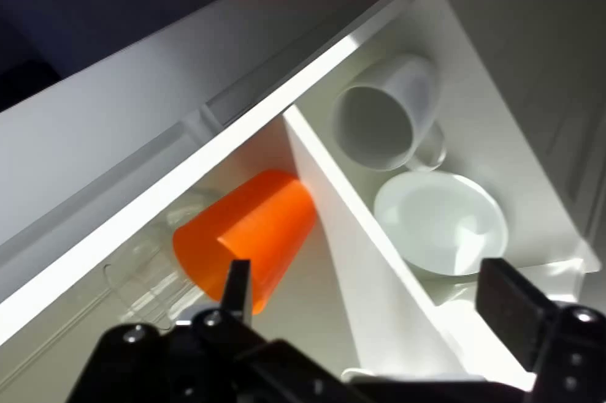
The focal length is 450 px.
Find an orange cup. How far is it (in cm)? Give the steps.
Pixel: (254, 225)
Edge pixels: (222, 198), (280, 279)
Apparent size = sqrt((280 - 222)^2 + (279 - 198)^2) = 100 px
Actual size: about 6.7 cm
Distance from the camera = focal length * actual size / apparent size = 450 * 6.7 / 100 = 30.1 cm
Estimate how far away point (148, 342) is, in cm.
10.7
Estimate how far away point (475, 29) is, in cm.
45.5
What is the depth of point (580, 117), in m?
0.623
